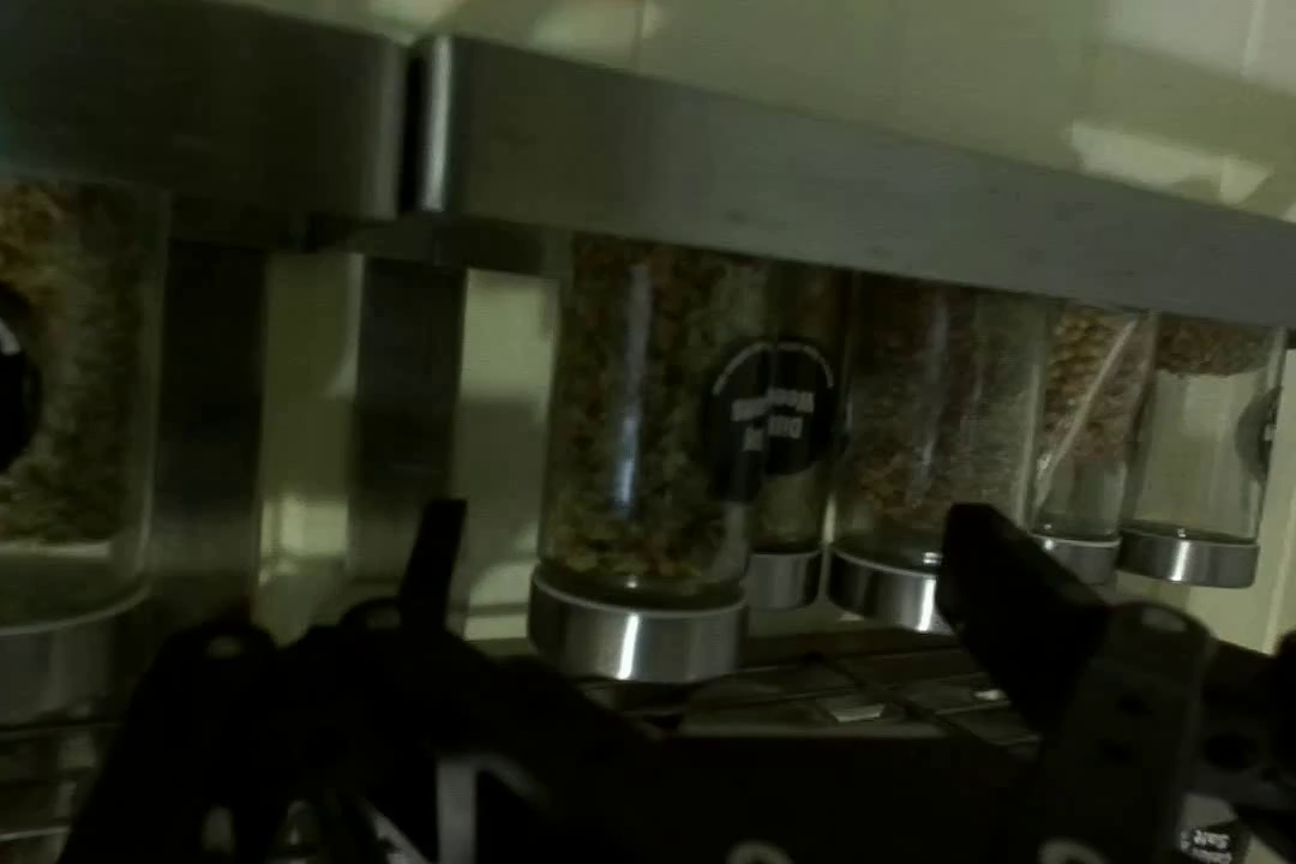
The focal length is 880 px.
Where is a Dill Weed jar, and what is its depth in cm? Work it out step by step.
Pixel: (664, 352)
Edges: (549, 451), (761, 472)
Apparent size = sqrt((761 - 549)**2 + (472 - 451)**2) = 213 px
Real size ~ 4.1 cm
Distance from the camera = focal length * real size / apparent size = 880 * 4.1 / 213 = 16.9 cm
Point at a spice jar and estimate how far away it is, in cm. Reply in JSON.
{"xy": [946, 340], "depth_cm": 19.8}
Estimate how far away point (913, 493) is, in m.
0.203
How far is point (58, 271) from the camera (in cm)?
12.3
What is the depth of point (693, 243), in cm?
14.7
